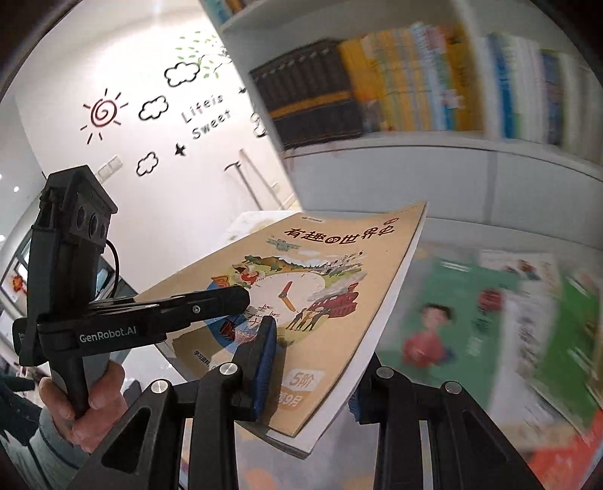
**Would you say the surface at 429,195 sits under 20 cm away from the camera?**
no

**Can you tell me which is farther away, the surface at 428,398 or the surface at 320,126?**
the surface at 320,126

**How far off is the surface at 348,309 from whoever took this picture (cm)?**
roughly 12.4 cm

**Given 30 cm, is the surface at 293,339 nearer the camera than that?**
yes

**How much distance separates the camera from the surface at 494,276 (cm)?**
roughly 26.5 cm

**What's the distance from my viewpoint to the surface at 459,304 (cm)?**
roughly 27.5 cm

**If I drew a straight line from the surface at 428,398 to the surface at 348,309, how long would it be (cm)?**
roughly 6.9 cm

